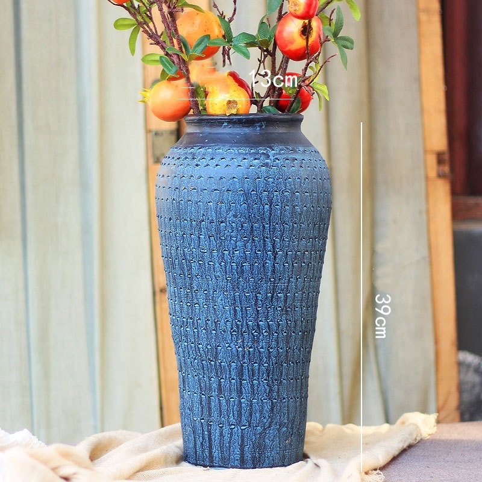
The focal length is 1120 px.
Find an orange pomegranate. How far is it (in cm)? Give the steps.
Location: (168, 100)
Endpoints: (141, 94), (189, 103)
Span in pixels = √((189 − 141)² + (103 − 94)²) = 49 px
Physical span ≈ 5.5 cm
Depth = focal length × physical span / span in pixels = 1120 × 5.5 / 49 = 125.7 cm
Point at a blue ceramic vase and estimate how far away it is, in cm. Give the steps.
Location: (243, 283)
Endpoints: (243, 117), (243, 466)
Span in pixels = 466 − 117 = 349 px
Physical span ≈ 38.7 cm
Depth = focal length × physical span / span in pixels = 1120 × 38.7 / 349 = 124.2 cm
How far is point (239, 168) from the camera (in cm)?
120.6
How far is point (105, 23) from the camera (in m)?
1.525
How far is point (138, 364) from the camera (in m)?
1.564
